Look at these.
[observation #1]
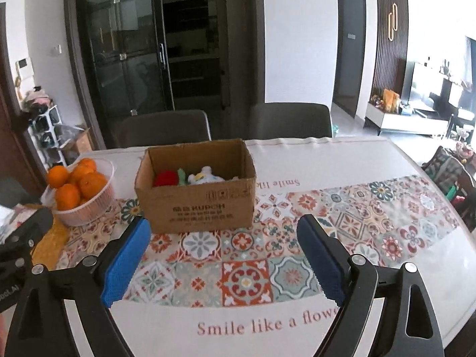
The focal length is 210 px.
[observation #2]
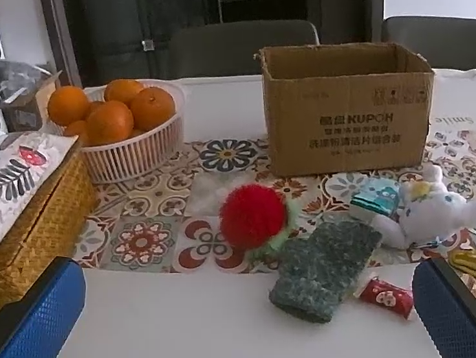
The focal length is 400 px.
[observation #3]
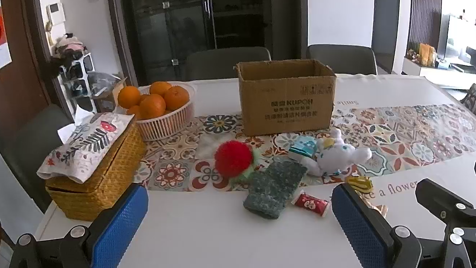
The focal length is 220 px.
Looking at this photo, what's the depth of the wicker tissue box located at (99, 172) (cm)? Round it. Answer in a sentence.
The picture puts the wicker tissue box located at (99, 172) at a depth of 36 centimetres.
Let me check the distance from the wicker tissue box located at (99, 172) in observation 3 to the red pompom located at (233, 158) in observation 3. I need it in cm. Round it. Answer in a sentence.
Going straight from the wicker tissue box located at (99, 172) in observation 3 to the red pompom located at (233, 158) in observation 3 covers 27 centimetres.
